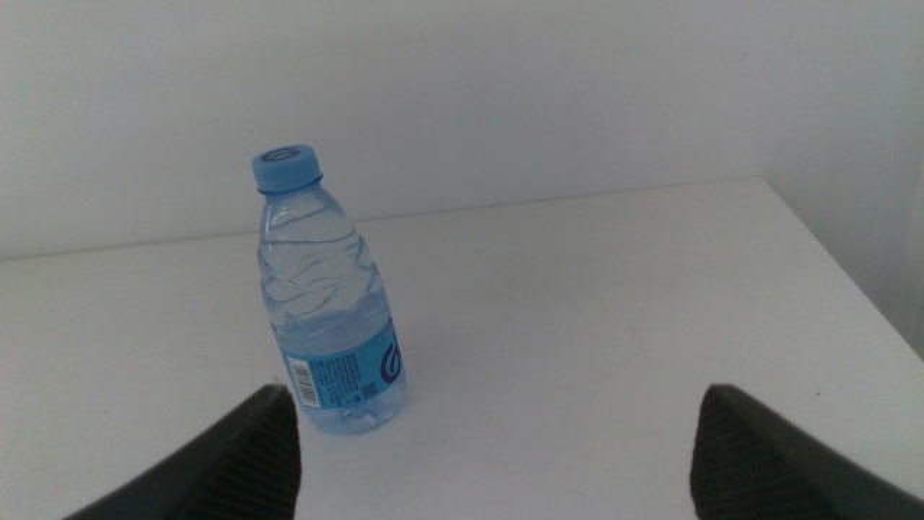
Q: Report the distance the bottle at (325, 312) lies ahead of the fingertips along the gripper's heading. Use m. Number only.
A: 0.212
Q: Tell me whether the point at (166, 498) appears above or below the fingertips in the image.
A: below
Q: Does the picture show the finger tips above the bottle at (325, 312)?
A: no
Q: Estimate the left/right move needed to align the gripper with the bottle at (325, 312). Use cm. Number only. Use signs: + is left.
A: 7.9
